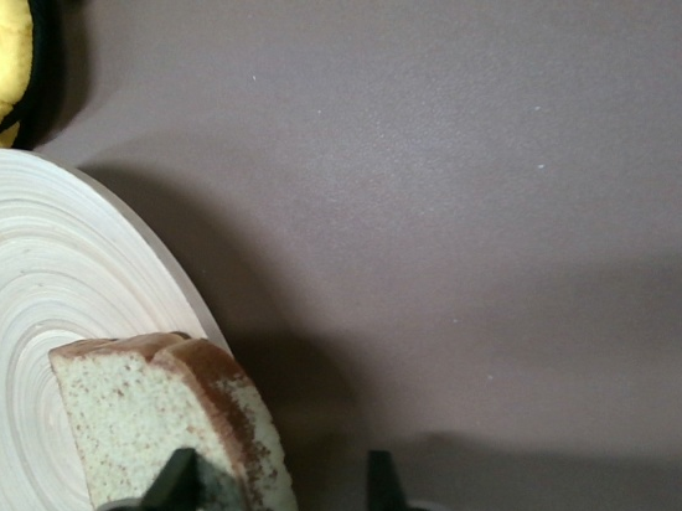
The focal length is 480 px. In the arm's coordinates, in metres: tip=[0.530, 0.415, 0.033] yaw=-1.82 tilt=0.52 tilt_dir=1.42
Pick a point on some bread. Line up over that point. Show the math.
Bread: at (148, 396)
Going straight down, the gripper lands at: (286, 474)
Gap right in the picture ≈ -0.043 m
Gap up in the picture ≈ 0.027 m
Picture right, in the arm's axes = (cos(yaw), sin(yaw)) = (cos(-1.82), sin(-1.82)) = (-0.247, -0.969)
Picture up, in the arm's axes = (-sin(yaw), cos(yaw)) = (0.969, -0.247)
Move = gap right × picture right + gap up × picture up = -0.043 × (-0.247, -0.969) + 0.027 × (0.969, -0.247) = (0.037, 0.035) m
Goal = tip + move = (0.530, 0.415) + (0.037, 0.035) = (0.567, 0.450) m
Length of the move = √(0.037² + 0.035²) = 0.051 m
Lined up before the move (within 0.02 m)? 0.051 ≥ 0.02, so no
